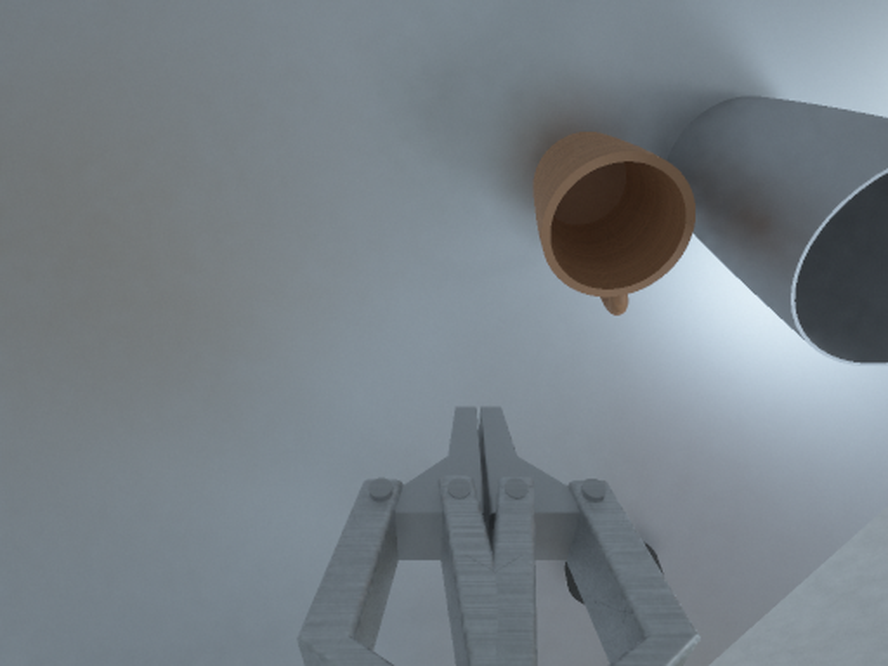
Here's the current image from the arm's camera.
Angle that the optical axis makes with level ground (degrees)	59
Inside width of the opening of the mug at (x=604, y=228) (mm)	63
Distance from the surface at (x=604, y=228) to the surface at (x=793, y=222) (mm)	133
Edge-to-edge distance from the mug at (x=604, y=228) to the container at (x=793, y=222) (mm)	11
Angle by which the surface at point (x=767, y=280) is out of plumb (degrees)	0
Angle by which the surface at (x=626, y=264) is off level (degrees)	87
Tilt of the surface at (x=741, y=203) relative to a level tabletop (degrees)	89
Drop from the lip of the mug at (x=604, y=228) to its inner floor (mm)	83
